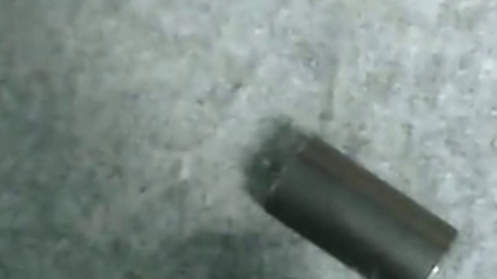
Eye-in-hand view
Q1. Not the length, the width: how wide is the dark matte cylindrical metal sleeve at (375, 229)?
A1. Close to 1.6 centimetres.

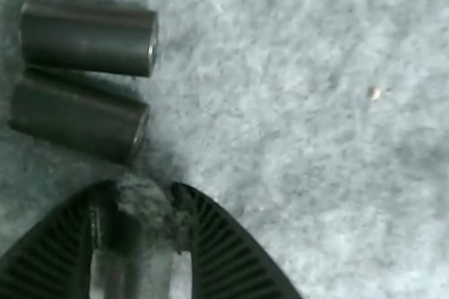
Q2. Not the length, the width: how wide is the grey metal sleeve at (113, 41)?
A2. Close to 1.5 centimetres.

